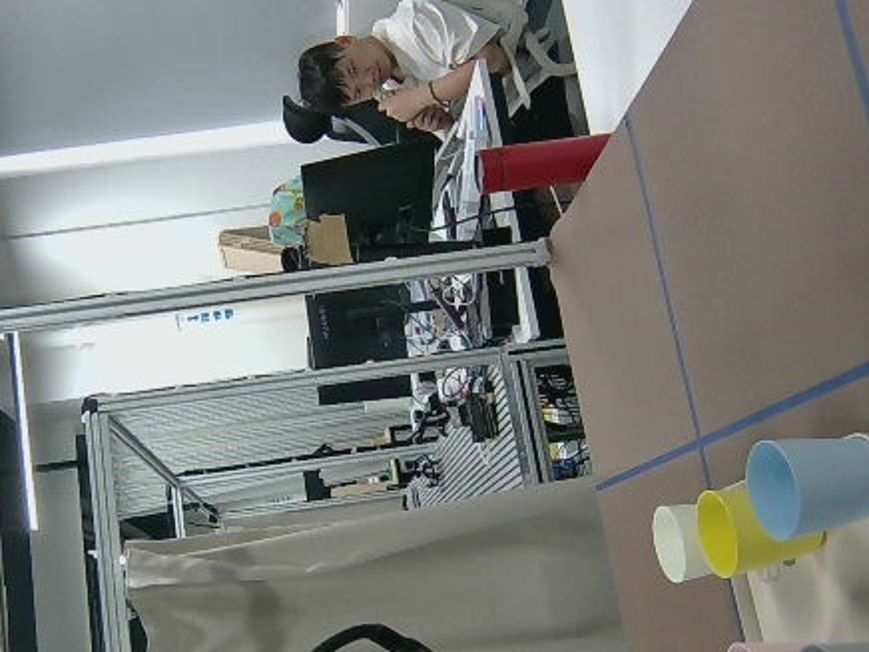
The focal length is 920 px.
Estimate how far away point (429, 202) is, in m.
2.29
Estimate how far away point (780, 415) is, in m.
0.83
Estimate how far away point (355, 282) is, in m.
1.46
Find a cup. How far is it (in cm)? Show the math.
Pixel: (810, 485)
Endpoints: (808, 439), (831, 528)
Span in the image = √((831 − 808)² + (528 − 439)²) = 92 px
Actual span ≈ 6.6 cm
Distance = focal length × actual span ÷ span in the image = 920 × 6.6 ÷ 92 = 66.0 cm
